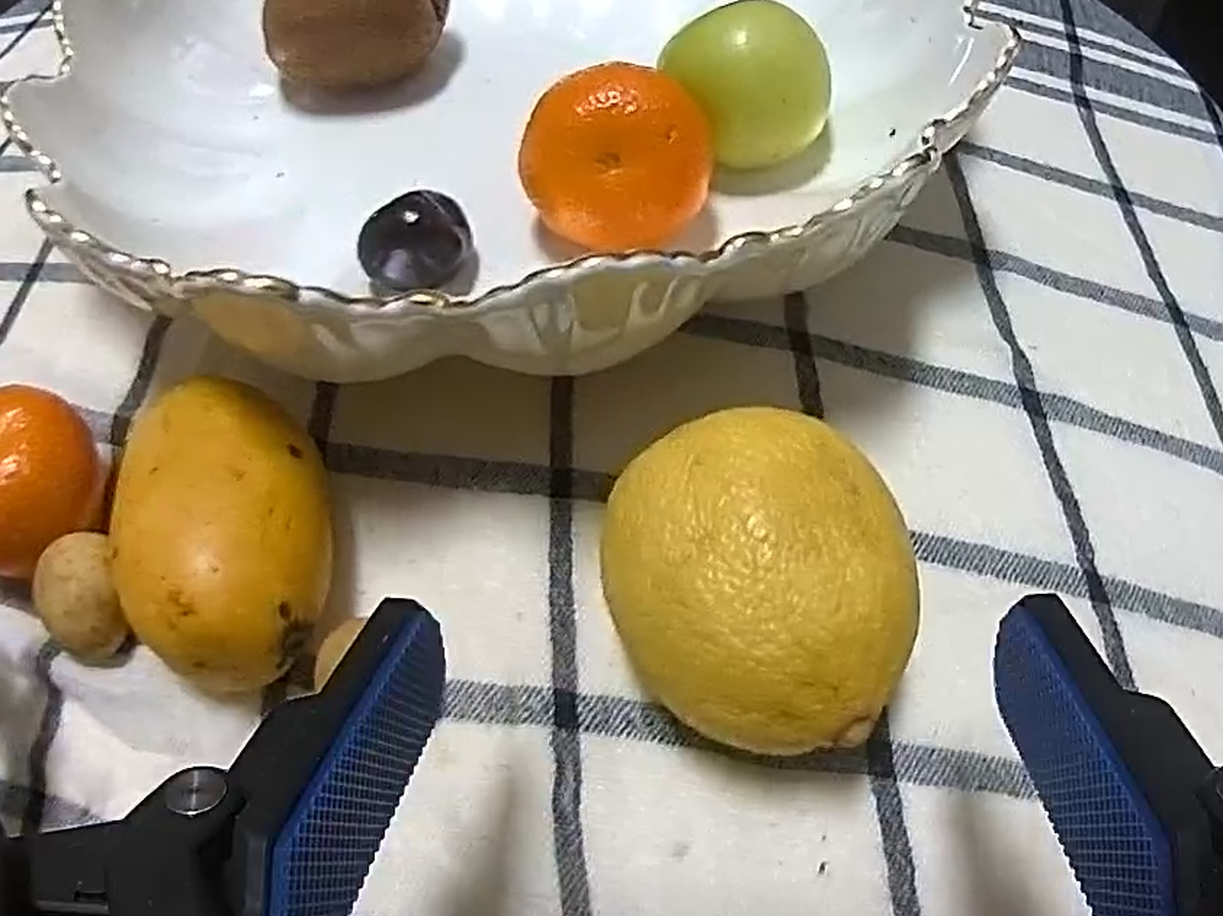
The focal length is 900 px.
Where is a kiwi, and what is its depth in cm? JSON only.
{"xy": [358, 5], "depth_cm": 23.8}
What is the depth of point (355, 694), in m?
0.089
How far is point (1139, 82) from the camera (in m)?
0.324
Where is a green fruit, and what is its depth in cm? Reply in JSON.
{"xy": [750, 82], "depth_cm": 22.3}
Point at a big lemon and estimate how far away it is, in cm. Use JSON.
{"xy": [760, 597], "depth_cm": 13.1}
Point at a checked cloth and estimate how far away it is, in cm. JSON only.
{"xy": [1069, 415], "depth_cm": 21.7}
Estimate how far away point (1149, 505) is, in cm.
20.1
